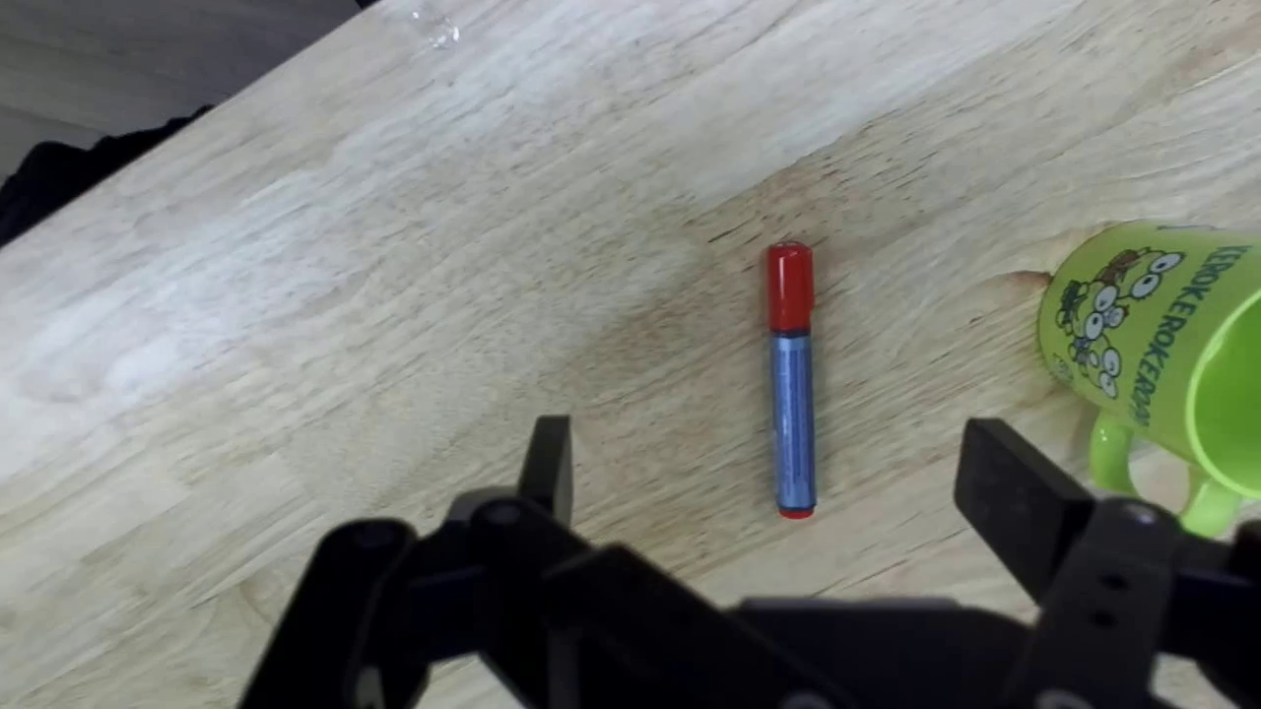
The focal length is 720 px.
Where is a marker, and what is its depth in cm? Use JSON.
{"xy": [790, 262], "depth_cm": 30.4}
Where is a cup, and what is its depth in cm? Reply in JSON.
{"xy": [1149, 313], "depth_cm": 25.8}
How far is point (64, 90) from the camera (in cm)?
106.2
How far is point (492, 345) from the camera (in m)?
0.333
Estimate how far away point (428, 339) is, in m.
0.332
